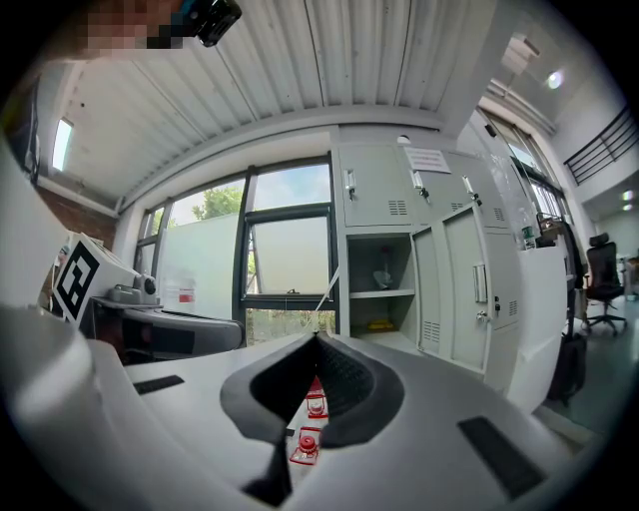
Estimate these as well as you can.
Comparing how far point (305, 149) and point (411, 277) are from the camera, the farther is point (305, 149).
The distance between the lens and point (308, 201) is 1.4m.
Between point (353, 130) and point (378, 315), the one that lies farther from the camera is point (353, 130).
